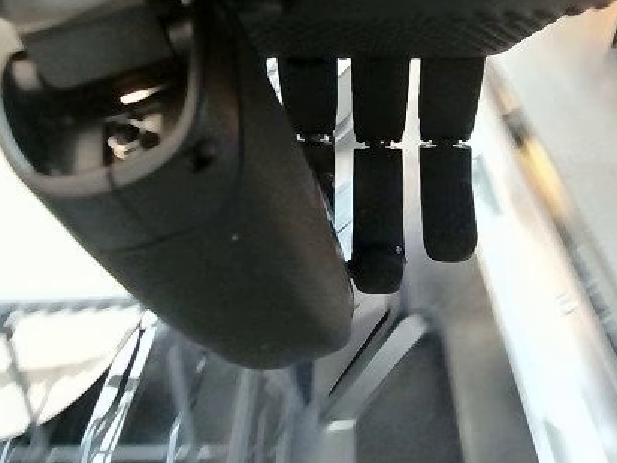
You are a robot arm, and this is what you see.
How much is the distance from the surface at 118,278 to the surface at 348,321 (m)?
0.041 meters

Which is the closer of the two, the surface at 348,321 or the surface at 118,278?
The surface at 118,278

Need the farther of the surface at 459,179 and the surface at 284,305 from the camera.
The surface at 459,179

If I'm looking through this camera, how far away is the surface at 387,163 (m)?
0.144 meters

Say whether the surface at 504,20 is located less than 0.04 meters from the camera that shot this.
No

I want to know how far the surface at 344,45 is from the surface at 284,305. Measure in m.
0.043 meters

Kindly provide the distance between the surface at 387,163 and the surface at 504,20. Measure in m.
0.080 meters

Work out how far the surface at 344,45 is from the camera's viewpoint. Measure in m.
0.073 meters

